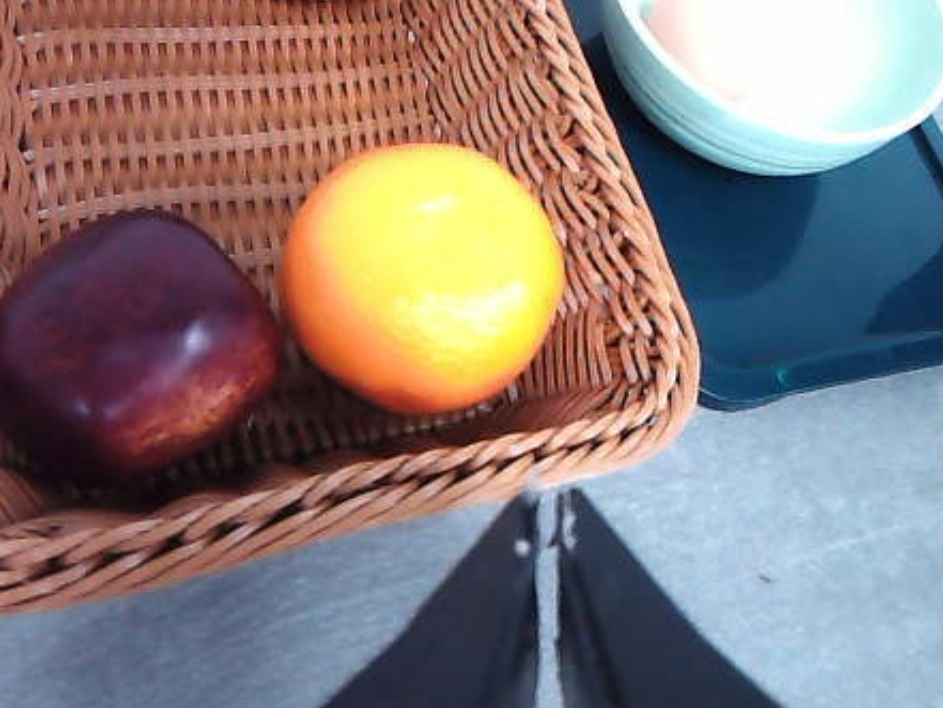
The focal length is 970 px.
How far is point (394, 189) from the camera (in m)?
0.256
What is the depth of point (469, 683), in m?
0.082
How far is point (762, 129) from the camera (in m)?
0.319
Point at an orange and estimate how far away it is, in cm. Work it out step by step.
Location: (424, 257)
Edges: (298, 213), (544, 336)
Span in pixels = sqrt((544 - 298)**2 + (336 - 213)**2) = 275 px
Physical span ~ 7.3 cm
Distance = focal length * physical span / span in pixels = 970 * 7.3 / 275 = 25.7 cm
